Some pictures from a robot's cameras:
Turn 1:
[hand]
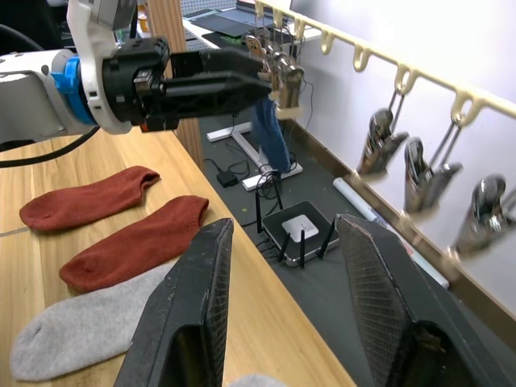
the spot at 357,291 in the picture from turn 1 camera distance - 86 millimeters.
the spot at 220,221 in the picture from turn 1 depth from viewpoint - 93 millimeters.
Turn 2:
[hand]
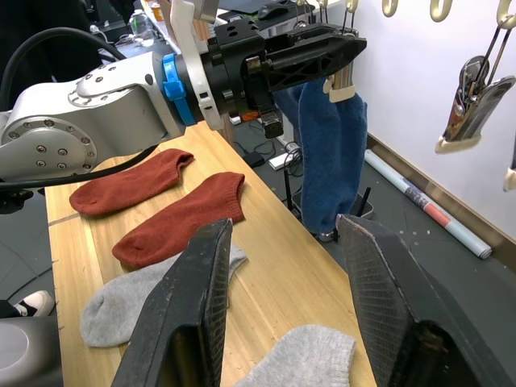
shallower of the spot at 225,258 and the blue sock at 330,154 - The spot at 225,258.
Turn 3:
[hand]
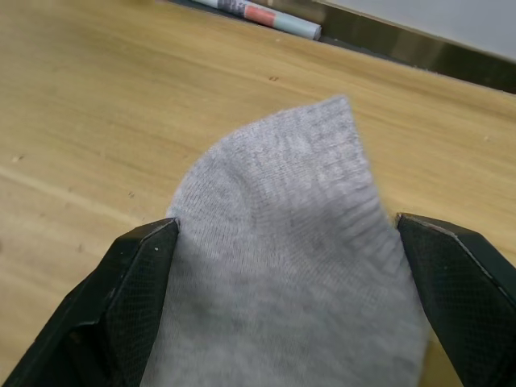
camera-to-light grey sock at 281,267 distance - 96 millimeters.
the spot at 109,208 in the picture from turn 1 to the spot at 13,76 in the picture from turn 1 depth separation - 251 millimeters.
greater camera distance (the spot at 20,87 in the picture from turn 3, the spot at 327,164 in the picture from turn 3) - The spot at 20,87 in the picture from turn 3.
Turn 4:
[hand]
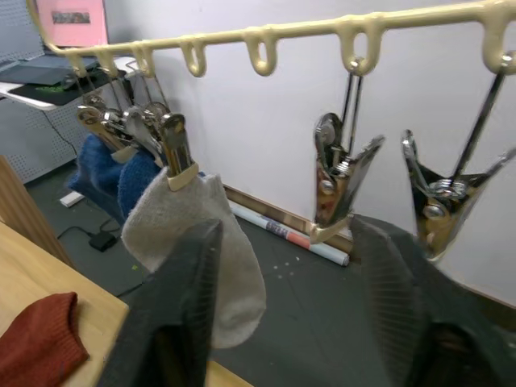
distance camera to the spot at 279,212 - 1219 millimeters.
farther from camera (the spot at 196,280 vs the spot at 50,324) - The spot at 50,324.
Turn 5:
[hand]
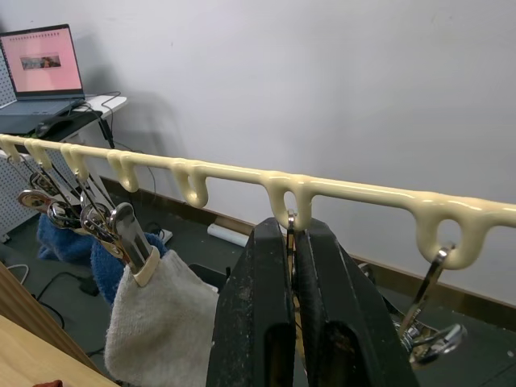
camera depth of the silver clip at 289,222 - 87 millimeters.
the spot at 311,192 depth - 82 millimeters.
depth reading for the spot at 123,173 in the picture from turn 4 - 198 millimeters.
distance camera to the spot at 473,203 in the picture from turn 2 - 1030 millimeters.
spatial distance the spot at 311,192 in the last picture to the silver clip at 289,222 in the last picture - 11 millimeters.
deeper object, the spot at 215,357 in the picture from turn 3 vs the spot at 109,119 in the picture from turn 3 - The spot at 109,119 in the picture from turn 3.
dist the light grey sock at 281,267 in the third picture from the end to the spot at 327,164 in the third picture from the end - 37 millimeters.
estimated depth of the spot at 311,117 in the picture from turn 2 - 322 millimeters.
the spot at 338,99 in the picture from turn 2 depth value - 279 millimeters.
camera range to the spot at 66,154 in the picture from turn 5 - 123 millimeters.
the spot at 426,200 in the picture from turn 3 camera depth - 113 millimeters.
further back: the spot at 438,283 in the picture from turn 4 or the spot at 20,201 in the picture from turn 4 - The spot at 20,201 in the picture from turn 4.
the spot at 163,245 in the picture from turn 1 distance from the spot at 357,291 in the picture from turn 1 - 348 millimeters.
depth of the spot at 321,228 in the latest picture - 86 millimeters.
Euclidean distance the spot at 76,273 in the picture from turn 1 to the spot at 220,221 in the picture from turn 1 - 353 millimeters.
